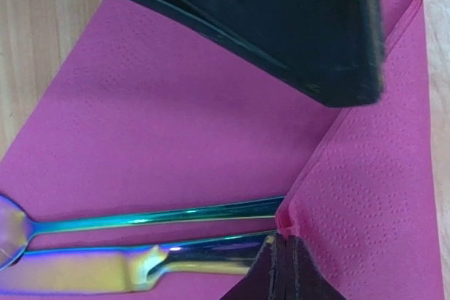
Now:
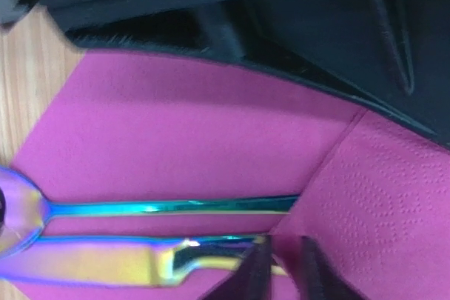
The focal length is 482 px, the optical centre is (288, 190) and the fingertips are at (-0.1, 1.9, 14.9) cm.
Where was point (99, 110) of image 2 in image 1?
[73, 127]
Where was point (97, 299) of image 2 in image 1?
out of view
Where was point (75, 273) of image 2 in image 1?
[54, 284]
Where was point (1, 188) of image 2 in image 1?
out of view
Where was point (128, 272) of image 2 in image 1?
[103, 281]
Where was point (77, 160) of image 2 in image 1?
[52, 177]
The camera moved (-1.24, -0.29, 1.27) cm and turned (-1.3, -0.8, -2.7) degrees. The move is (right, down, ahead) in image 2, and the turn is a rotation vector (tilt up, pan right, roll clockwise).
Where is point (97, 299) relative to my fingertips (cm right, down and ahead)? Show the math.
In image 1: out of view, so can't triangulate
Estimated depth ≈ 19.0 cm
Right of the camera = (x - centre x) * depth / focal length = (97 - 288) * 19.0 / 482 = -7.5 cm
Down from the camera = (y - centre y) * depth / focal length = (299 - 190) * 19.0 / 482 = 4.3 cm
From the fingertips = (right, down, depth) - fingertips = (-7.5, 4.3, 19.0) - (-0.1, 1.9, 14.9) = (-7.4, 2.4, 4.1) cm
Would the fingertips close on that exact spot? no
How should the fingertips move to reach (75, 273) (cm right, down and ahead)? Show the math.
In image 1: (54, 284)
Lens distortion: small
With the camera's turn undone = (54, 284) rotated by (1.3, 0.8, 2.7) degrees = (59, 261)
Disparity in x = 59 - 75 = -16 px
Pixels from centre = 59 - 288 = -229 px
Depth = (focal length * move right - pixels from centre * move ahead) / disparity = (482 * (-1.24) - (-229) * 1.27) / (-16) = (-597.68 - (-290.83)) / (-16) = -306.85 / (-16) = 19.2 cm
Right of the camera = (x - centre x) * depth / focal length = (75 - 288) * 19.2 / 482 = -8.5 cm
Down from the camera = (y - centre y) * depth / focal length = (273 - 190) * 19.2 / 482 = 3.3 cm
From the fingertips = (right, down, depth) - fingertips = (-8.5, 3.3, 19.2) - (-0.1, 1.9, 14.9) = (-8.4, 1.4, 4.3) cm
Would the fingertips close on that exact spot? no
